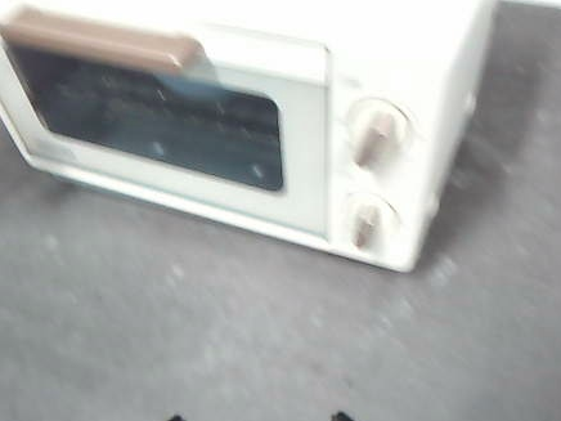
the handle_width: 0.023 m
